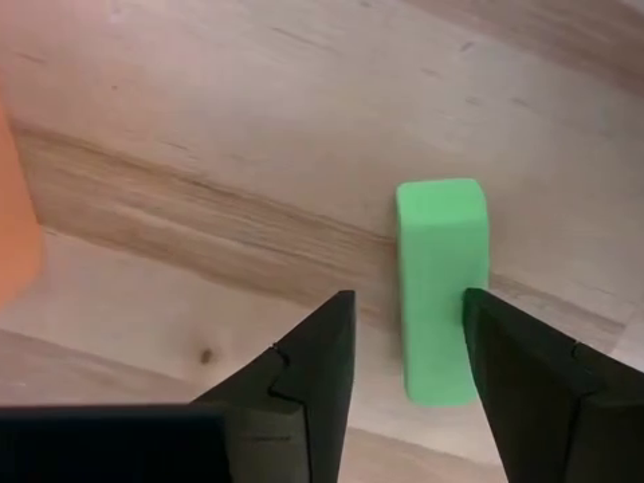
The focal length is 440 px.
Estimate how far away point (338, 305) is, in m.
0.10
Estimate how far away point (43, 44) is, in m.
0.10
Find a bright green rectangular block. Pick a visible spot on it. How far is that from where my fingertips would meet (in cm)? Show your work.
Where the fingertips would meet: pixel (420, 313), depth ≈ 10.9 cm
Bright green rectangular block: pixel (439, 290), depth ≈ 10.8 cm
Ahead = object depth - fingertip depth = 10.8 - 10.9 = -0.1 cm
Right of the fingertips ≈ 0.5 cm
Down from the fingertips ≈ -0.6 cm
Total distance = √(ahead² + right² + down²) = √((-0.1)² + 0.5² + (-0.6)²) = 0.8 cm
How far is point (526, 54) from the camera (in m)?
0.10
